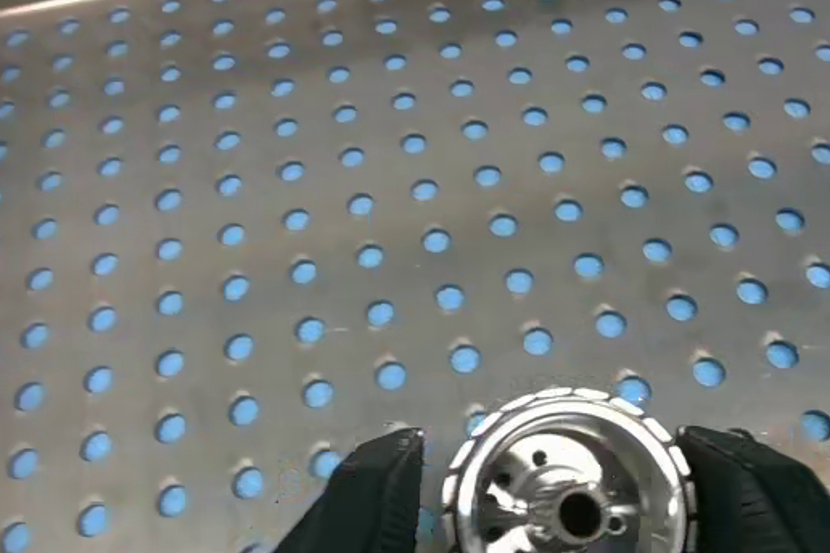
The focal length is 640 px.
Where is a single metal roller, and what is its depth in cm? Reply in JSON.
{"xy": [570, 518], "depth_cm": 9.3}
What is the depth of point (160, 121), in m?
0.18
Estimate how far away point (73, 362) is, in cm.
14.5
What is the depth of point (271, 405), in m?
0.14
